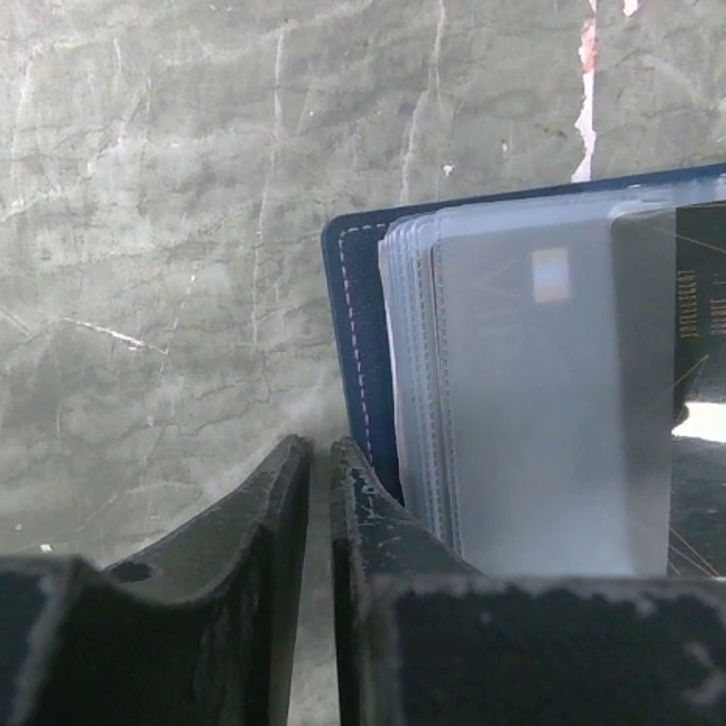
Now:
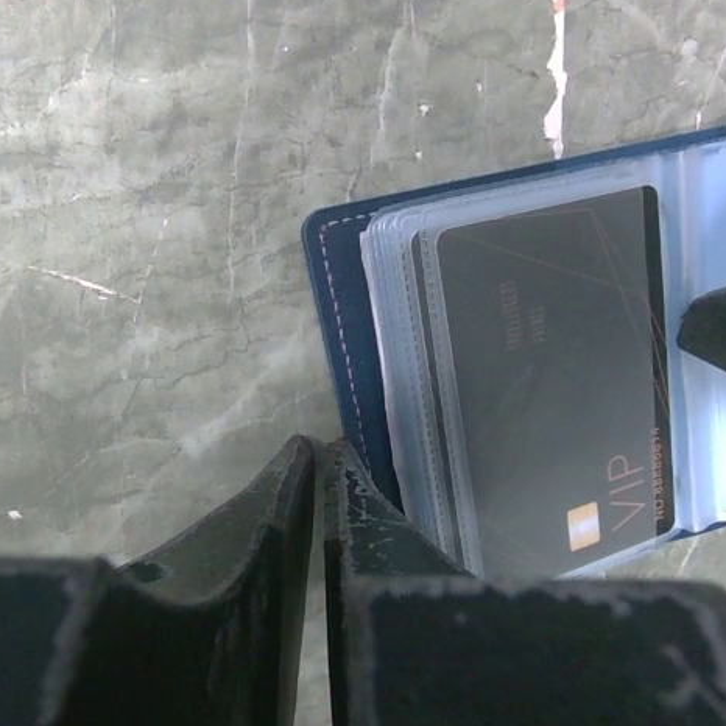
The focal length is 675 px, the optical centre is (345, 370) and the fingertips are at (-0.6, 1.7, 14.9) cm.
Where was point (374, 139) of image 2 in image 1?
[397, 199]
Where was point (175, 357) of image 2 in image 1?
[199, 406]
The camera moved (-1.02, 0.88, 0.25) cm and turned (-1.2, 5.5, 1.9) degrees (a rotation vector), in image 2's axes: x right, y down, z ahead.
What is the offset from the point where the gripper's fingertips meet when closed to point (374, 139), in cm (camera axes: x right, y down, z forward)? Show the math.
Same point in image 1: (397, 199)
Lens distortion: small
Without the rotation = (397, 199) rotated by (1.2, -5.5, -1.9) degrees = (326, 184)
Parallax in x = 326 − 374 = -48 px
Pixels from centre = 326 − 345 = -19 px
Depth = (focal length × move right − pixels from centre × move ahead) / parallax = (675 × (-1.02) − (-19) × 0.25) / (-48) = (-688.5 − (-4.75)) / (-48) = -683.75 / (-48) = 14.2 cm
Right of the camera = (x − centre x) × depth / focal length = (374 − 345) × 14.2 / 675 = 0.6 cm
Down from the camera = (y − centre y) × depth / focal length = (139 − 370) × 14.2 / 675 = -4.9 cm
From the fingertips = (right, down, depth) − fingertips = (0.6, -4.9, 14.2) − (-0.6, 1.7, 14.9) = (1.2, -6.6, -0.7) cm
Between the fingers? no
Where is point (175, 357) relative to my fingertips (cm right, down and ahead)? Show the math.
Same point in image 1: (199, 406)
Lens distortion: small
Without the rotation = (199, 406) rotated by (1.2, -5.5, -1.9) degrees = (131, 399)
Parallax in x = 131 − 175 = -44 px
Pixels from centre = 131 − 345 = -214 px
Depth = (focal length × move right − pixels from centre × move ahead) / parallax = (675 × (-1.02) − (-214) × 0.25) / (-44) = (-688.5 − (-53.5)) / (-44) = -635 / (-44) = 14.4 cm
Right of the camera = (x − centre x) × depth / focal length = (175 − 345) × 14.4 / 675 = -3.6 cm
Down from the camera = (y − centre y) × depth / focal length = (357 − 370) × 14.4 / 675 = -0.3 cm
From the fingertips = (right, down, depth) − fingertips = (-3.6, -0.3, 14.4) − (-0.6, 1.7, 14.9) = (-3.0, -2.0, -0.5) cm
Between the fingers? maybe
